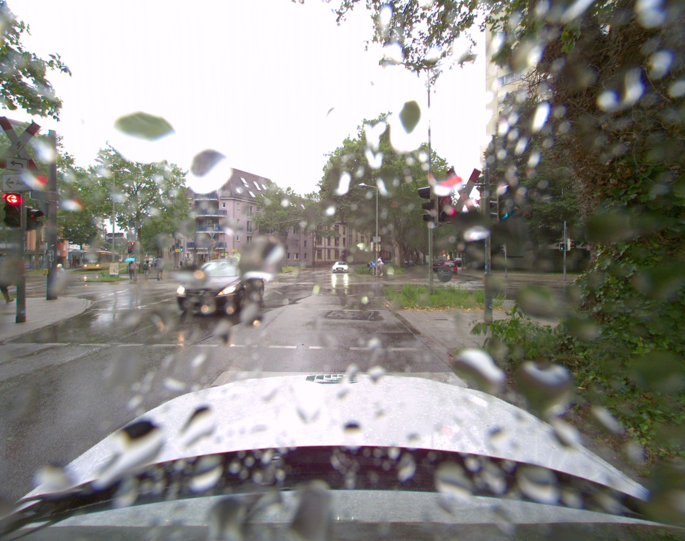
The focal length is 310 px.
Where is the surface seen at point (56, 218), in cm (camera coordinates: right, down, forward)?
(-747, -134, 771)

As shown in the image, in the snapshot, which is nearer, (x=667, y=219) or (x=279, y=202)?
(x=667, y=219)

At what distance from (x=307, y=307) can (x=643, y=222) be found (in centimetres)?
2990

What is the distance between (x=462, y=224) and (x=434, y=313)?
8.62 ft

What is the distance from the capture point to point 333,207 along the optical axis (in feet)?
127

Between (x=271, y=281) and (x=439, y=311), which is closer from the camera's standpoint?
(x=439, y=311)

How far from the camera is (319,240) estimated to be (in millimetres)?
74802

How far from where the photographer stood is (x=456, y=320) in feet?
23.5

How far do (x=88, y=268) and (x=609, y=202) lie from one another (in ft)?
197

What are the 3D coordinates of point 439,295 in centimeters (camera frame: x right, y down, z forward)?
(332, 84, 1103)

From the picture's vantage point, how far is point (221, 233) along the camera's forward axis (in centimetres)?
5229

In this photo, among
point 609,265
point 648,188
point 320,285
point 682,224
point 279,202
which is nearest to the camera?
point 320,285

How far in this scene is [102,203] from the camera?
2973 centimetres

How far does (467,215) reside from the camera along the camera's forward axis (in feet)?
23.5

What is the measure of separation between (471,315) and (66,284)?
17533mm

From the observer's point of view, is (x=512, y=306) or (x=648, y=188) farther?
(x=648, y=188)

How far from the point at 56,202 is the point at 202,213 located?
47.0m

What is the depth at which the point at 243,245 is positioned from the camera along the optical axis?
5437 cm

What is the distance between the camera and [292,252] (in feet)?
217

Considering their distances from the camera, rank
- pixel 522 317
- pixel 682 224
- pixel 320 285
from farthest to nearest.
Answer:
pixel 682 224
pixel 320 285
pixel 522 317

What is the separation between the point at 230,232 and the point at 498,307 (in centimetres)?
4957

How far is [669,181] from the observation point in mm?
26240

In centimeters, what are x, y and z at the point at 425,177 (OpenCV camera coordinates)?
(190, -212, 722)
